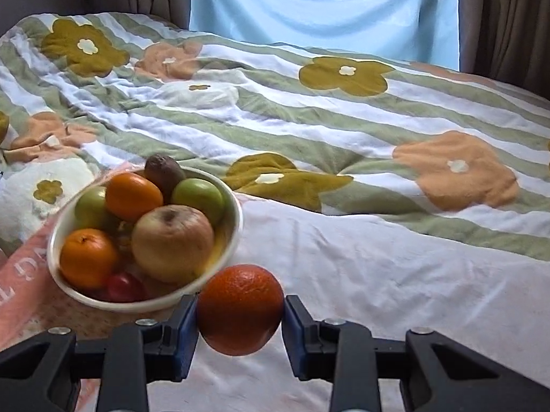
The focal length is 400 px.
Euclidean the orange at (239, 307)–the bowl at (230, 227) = 26.5 centimetres
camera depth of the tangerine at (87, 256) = 34.6 centimetres
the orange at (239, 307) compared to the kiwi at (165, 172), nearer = the orange
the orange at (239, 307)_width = 2.8 centimetres
